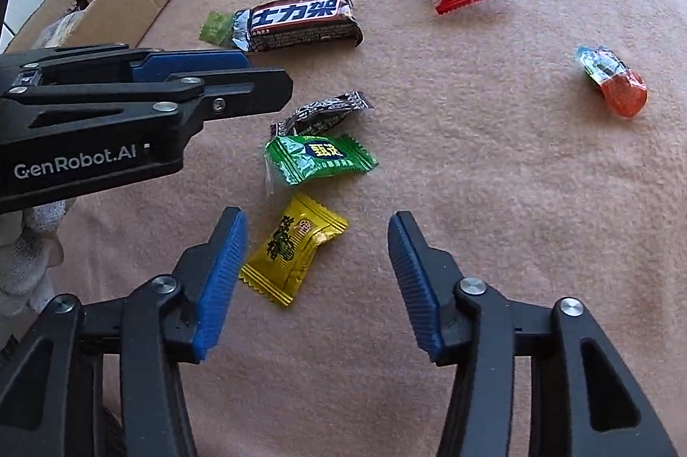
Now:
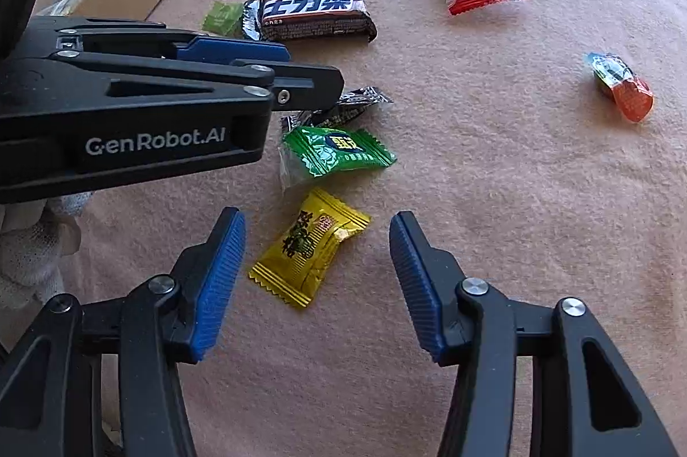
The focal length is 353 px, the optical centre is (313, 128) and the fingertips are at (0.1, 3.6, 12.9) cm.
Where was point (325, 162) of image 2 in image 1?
[302, 170]
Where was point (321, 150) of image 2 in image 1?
[299, 158]
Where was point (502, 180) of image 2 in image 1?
[483, 182]
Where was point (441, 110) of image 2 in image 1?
[424, 113]
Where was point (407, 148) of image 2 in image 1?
[389, 152]
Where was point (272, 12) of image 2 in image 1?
[260, 22]
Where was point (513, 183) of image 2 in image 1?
[494, 185]
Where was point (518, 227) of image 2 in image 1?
[496, 230]
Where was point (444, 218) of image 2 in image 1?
[422, 221]
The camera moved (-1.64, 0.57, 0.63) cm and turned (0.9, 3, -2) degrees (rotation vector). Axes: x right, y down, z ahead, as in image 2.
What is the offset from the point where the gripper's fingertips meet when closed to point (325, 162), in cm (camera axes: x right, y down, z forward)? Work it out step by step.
In image 1: (302, 170)
Lens distortion: small
Corrected for the turn = (302, 170) rotated by (-0.9, -3, 2) degrees = (282, 175)
Shift in x = 282 − 325 = -43 px
Pixels from centre = 282 − 313 = -31 px
Depth = (focal length × move right − pixels from centre × move ahead) ÷ shift = (353 × (-1.64) − (-31) × 0.63) ÷ (-43) = (-578.92 − (-19.53)) ÷ (-43) = -559.39 ÷ (-43) = 13.0 cm
Right of the camera = (x − centre x) × depth ÷ focal length = (325 − 313) × 13.0 ÷ 353 = 0.4 cm
Down from the camera = (y − centre y) × depth ÷ focal length = (162 − 128) × 13.0 ÷ 353 = 1.3 cm
From the fingertips = (right, down, depth) − fingertips = (0.4, 1.3, 13.0) − (0.1, 3.6, 12.9) = (0.3, -2.3, 0.1) cm
Is that point where the fingertips would close? no
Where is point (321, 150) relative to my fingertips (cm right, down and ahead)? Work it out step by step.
In image 1: (299, 158)
Lens distortion: small
Corrected for the turn = (299, 158) rotated by (-0.9, -3, 2) degrees = (279, 163)
Shift in x = 279 − 321 = -42 px
Pixels from centre = 279 − 313 = -34 px
Depth = (focal length × move right − pixels from centre × move ahead) ÷ shift = (353 × (-1.64) − (-34) × 0.63) ÷ (-42) = (-578.92 − (-21.42)) ÷ (-42) = -557.5 ÷ (-42) = 13.3 cm
Right of the camera = (x − centre x) × depth ÷ focal length = (321 − 313) × 13.3 ÷ 353 = 0.3 cm
Down from the camera = (y − centre y) × depth ÷ focal length = (150 − 128) × 13.3 ÷ 353 = 0.8 cm
From the fingertips = (right, down, depth) − fingertips = (0.3, 0.8, 13.3) − (0.1, 3.6, 12.9) = (0.2, -2.8, 0.4) cm
Is that point where the fingertips would close? no
